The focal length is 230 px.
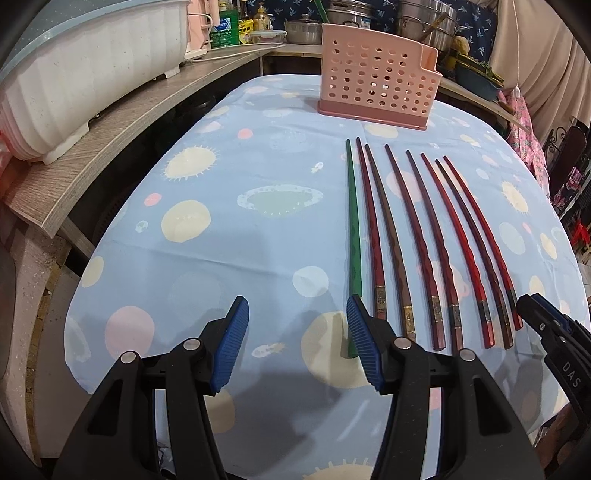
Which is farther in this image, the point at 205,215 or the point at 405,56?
the point at 405,56

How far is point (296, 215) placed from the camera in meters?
0.188

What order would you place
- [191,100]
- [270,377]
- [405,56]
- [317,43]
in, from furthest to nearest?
[317,43], [191,100], [405,56], [270,377]

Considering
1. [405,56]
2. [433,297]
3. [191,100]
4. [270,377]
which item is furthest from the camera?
[191,100]

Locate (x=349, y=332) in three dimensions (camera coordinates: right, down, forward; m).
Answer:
(0.034, 0.058, 0.134)

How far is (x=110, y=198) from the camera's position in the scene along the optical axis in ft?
1.492

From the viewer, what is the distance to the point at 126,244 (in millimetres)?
168

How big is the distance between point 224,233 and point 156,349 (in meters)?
0.104

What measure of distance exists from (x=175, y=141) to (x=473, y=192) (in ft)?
2.233

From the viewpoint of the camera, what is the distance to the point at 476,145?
0.297 metres

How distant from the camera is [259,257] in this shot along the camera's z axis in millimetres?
165

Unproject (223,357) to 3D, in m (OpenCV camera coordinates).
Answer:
(-0.027, 0.044, 0.076)

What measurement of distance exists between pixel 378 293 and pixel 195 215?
0.160m

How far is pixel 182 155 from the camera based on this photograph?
9.62 inches

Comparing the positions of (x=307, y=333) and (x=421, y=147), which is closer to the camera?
(x=307, y=333)

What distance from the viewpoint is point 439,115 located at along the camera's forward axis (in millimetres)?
361

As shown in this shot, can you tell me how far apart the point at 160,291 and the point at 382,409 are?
170 millimetres

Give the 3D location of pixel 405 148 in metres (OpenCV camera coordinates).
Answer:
(0.144, -0.119, 0.258)

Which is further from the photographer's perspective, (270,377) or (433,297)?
(433,297)

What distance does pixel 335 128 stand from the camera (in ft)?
0.918

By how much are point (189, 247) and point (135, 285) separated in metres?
0.057

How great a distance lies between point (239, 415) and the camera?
0.329ft

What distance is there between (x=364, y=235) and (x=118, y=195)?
624 millimetres
